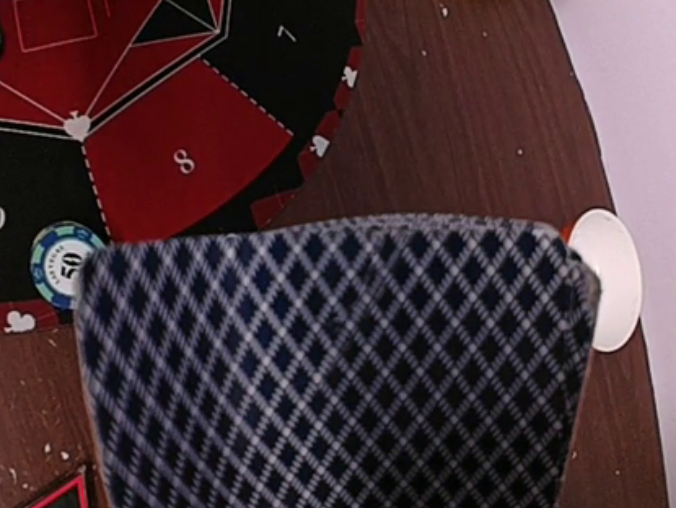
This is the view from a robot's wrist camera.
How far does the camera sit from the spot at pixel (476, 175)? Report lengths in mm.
425 millimetres
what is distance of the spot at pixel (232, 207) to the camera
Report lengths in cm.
31.6 centimetres
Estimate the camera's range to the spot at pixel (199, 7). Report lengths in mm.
317 millimetres
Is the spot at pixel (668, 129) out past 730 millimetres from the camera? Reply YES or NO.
NO
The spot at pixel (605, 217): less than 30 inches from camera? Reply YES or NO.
YES
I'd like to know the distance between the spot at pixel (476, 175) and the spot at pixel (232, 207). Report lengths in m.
0.205 metres
